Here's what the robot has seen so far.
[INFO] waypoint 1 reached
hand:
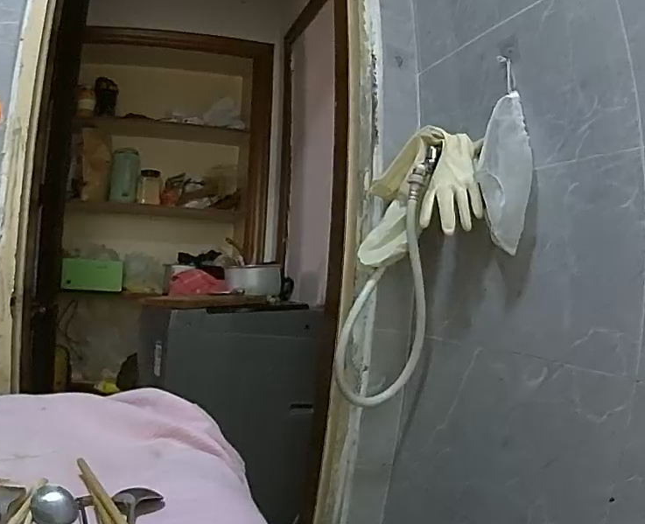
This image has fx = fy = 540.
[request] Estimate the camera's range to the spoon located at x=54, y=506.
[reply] 0.31 m.
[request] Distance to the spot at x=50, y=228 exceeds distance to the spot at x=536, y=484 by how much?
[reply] 1.01 m.
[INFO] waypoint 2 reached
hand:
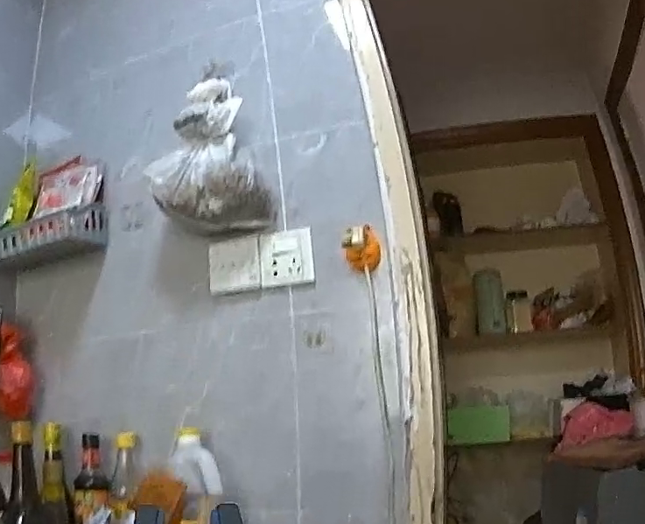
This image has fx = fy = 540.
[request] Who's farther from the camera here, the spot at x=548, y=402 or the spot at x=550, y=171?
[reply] The spot at x=550, y=171.
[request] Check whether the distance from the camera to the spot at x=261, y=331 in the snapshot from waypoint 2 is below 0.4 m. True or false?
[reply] False.
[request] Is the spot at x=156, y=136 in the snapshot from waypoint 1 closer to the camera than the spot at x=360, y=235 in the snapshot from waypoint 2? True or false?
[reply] False.
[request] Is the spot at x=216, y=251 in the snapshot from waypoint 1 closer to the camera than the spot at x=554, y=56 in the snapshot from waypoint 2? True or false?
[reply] False.
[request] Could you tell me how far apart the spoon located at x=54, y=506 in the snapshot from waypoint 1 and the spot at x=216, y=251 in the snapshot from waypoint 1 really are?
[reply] 2.09 m.
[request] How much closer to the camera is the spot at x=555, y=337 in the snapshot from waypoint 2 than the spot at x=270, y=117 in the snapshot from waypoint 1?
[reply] 0.43 m.
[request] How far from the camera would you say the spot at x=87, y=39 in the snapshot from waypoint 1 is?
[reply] 2.13 m.
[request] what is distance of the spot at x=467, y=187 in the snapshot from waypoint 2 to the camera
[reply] 2.21 m.
